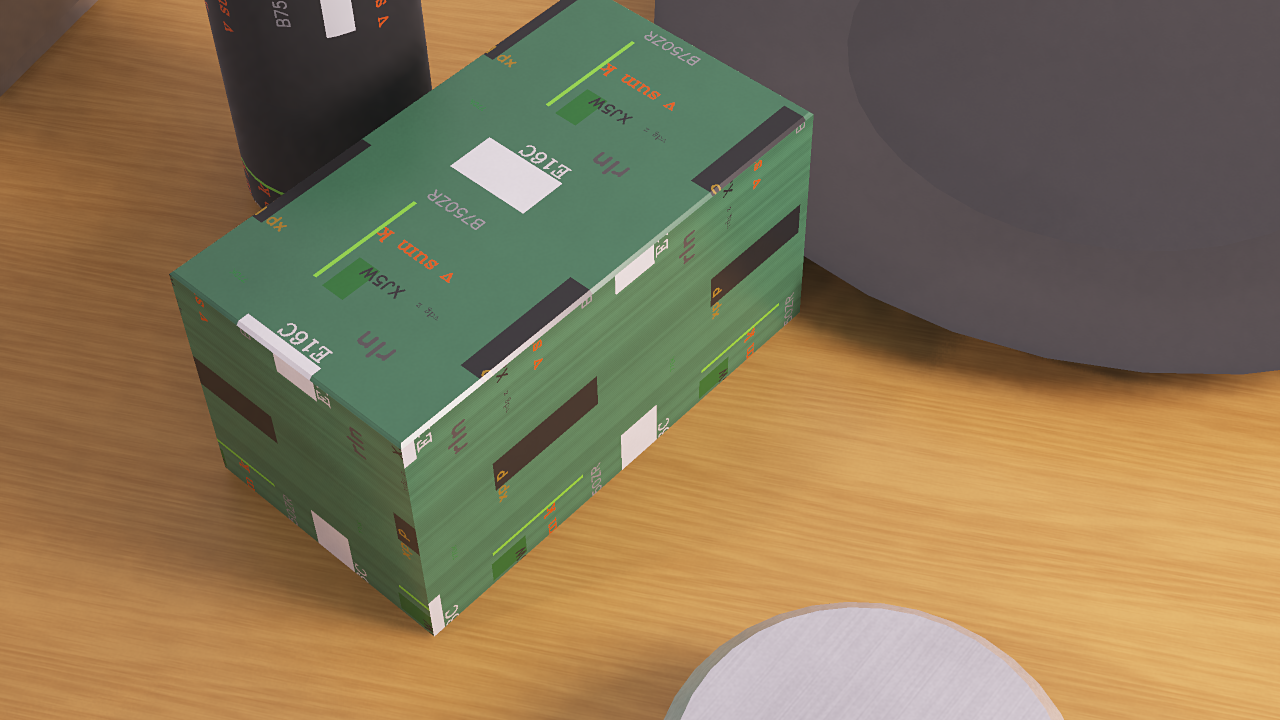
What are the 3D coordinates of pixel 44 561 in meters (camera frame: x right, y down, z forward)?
(-0.139, 0.047, 0.453)

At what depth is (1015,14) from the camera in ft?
1.869

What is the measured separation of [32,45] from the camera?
561 mm

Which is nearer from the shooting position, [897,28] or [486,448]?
[486,448]

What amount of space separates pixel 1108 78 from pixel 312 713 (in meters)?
0.287

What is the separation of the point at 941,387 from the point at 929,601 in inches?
2.52

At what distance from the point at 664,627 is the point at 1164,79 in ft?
0.752

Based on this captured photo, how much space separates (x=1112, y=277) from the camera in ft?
1.623

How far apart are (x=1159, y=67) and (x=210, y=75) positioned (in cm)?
27.3

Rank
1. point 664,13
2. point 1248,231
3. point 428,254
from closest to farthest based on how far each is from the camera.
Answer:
point 428,254
point 1248,231
point 664,13

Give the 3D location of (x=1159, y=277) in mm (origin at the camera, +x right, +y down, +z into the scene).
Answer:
(132, -21, 495)

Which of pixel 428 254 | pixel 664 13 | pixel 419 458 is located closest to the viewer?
pixel 419 458

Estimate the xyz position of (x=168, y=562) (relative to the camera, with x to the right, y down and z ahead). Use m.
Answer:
(-0.110, 0.047, 0.452)

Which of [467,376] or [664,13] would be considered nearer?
[467,376]

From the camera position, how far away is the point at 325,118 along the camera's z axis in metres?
0.484

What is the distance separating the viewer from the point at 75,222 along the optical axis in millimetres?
525

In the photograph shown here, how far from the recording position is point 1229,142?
533 mm

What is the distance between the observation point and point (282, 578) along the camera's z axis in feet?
1.472

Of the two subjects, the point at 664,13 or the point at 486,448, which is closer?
the point at 486,448

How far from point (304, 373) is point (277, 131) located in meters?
0.112

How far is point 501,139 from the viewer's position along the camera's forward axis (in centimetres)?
44.2

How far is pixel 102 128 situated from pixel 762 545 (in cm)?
23.2

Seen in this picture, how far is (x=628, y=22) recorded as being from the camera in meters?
0.468
